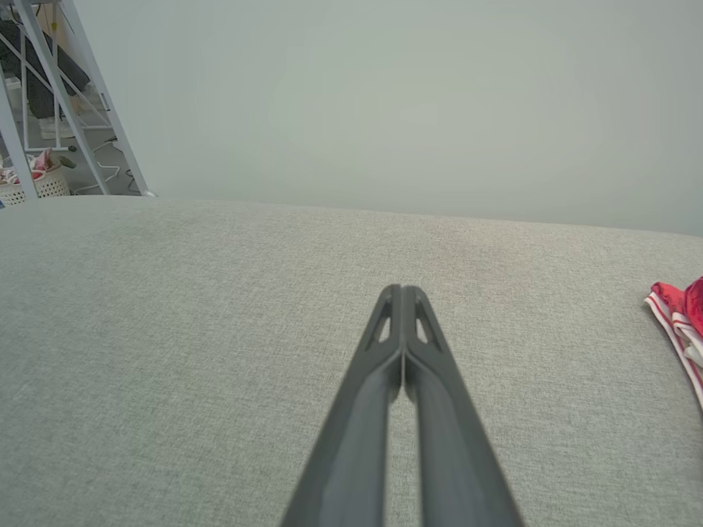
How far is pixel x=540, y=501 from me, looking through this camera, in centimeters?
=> Approximately 17.8 cm
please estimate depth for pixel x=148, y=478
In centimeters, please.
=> Approximately 21.3 cm
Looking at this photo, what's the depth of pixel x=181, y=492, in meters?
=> Approximately 0.205 m
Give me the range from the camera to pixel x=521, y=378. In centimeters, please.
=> Approximately 23.6 cm
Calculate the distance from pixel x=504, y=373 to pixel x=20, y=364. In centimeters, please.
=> Approximately 36.1 cm
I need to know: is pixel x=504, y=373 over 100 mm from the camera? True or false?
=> True
